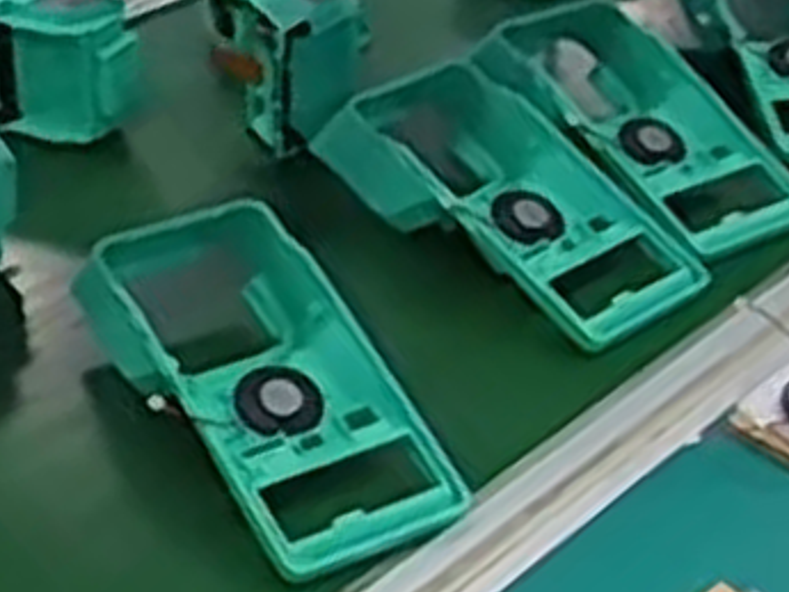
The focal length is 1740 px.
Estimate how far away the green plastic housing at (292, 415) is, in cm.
67.1
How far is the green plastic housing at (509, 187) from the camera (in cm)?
79.6
